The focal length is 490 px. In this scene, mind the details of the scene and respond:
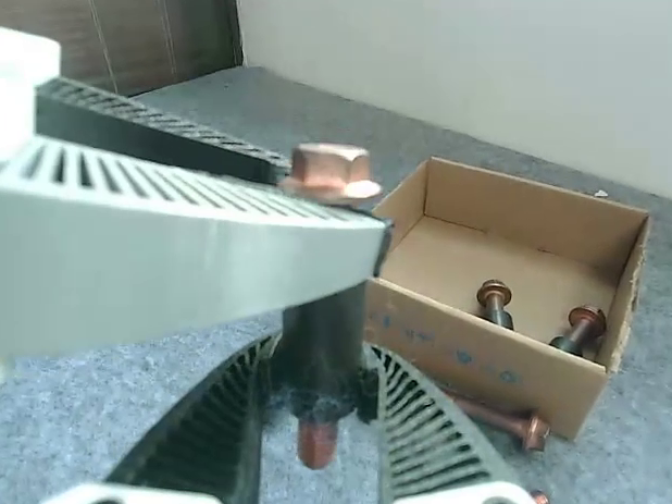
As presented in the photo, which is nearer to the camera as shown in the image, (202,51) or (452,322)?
(452,322)

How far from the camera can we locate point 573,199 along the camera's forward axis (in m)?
0.320

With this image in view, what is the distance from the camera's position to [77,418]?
261mm

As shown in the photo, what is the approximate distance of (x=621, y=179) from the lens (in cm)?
42.5

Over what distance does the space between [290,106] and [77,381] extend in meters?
0.444

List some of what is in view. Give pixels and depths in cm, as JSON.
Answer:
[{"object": "copper bolt", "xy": [328, 173], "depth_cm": 9.6}, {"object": "black sleeve", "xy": [315, 341], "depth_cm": 10.3}]

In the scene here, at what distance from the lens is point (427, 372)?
0.272m

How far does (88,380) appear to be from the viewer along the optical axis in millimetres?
282

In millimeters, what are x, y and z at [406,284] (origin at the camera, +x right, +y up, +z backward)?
(48, -22, -332)

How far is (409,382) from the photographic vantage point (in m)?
0.104

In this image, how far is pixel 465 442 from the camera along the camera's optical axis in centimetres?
8.6

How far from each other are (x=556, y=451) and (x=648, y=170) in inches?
11.18

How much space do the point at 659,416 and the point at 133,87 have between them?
69.3 cm

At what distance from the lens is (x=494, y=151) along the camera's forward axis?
0.492 meters

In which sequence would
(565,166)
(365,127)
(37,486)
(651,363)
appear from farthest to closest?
(365,127), (565,166), (651,363), (37,486)

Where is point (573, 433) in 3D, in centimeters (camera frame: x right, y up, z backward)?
(11.5, -8.8, -23.5)

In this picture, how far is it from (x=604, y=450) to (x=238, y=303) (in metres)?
0.239

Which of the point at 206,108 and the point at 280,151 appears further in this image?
the point at 206,108
